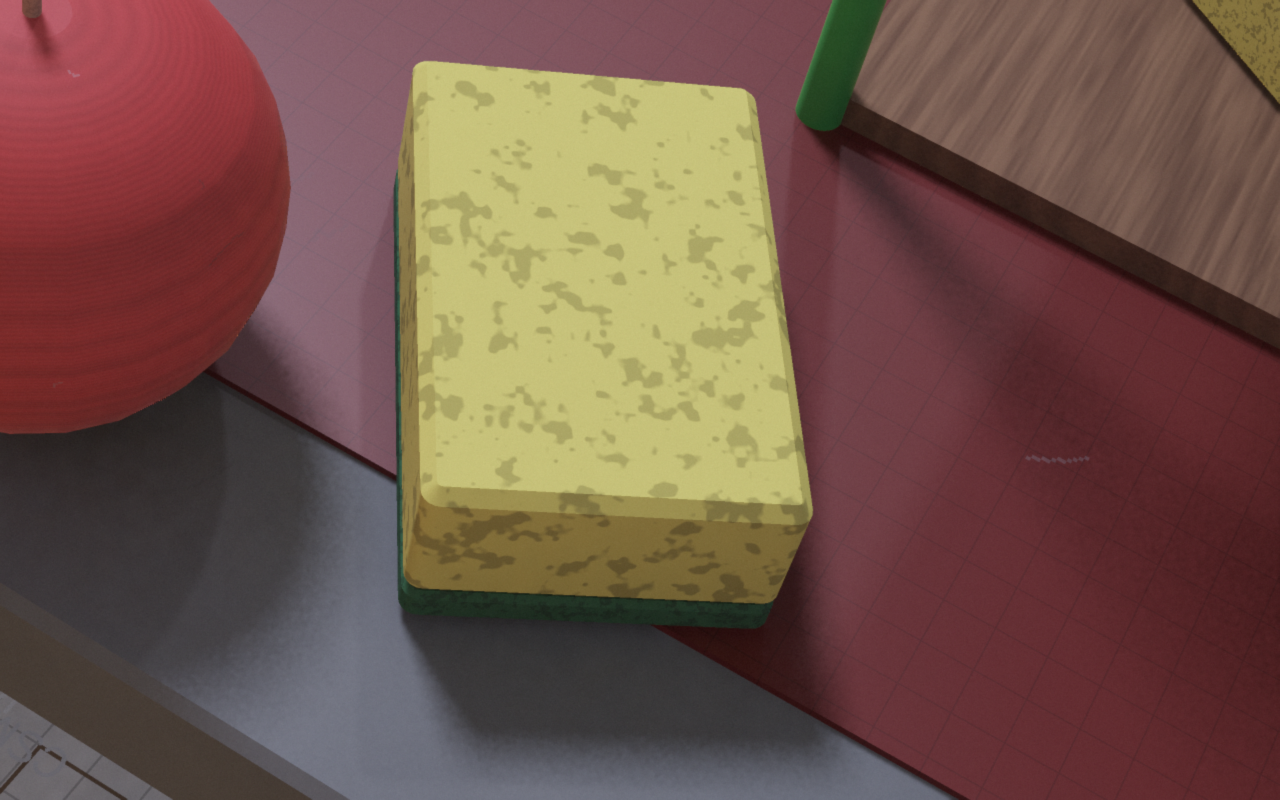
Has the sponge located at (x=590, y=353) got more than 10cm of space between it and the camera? Yes
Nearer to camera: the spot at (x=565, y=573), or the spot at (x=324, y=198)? The spot at (x=565, y=573) is closest.
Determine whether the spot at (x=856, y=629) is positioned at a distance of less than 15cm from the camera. No
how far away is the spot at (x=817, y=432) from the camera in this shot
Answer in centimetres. About 37.6cm from the camera.
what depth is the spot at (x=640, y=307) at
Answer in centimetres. 34.4cm from the camera.
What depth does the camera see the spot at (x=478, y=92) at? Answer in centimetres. About 36.5cm.
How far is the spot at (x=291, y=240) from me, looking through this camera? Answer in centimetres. The depth is 37.9cm.
